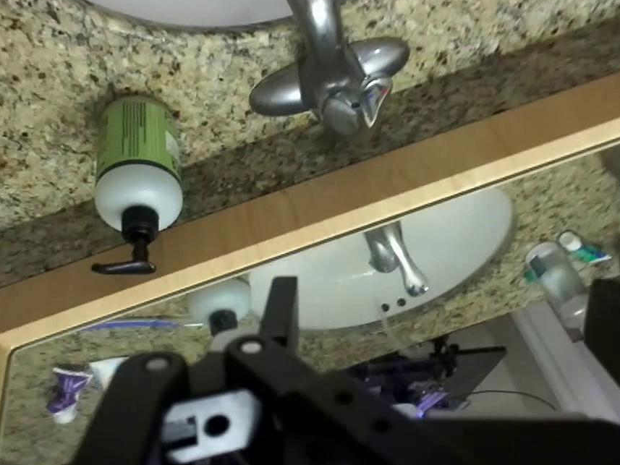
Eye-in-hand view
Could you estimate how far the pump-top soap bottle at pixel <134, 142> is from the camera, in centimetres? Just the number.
43.5
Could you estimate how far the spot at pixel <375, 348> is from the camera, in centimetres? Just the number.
91.6
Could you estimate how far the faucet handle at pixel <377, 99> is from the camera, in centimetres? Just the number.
46.3
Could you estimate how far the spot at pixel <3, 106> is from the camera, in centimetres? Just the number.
47.3
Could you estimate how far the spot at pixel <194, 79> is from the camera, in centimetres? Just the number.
48.8
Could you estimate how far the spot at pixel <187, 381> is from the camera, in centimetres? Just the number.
11.0
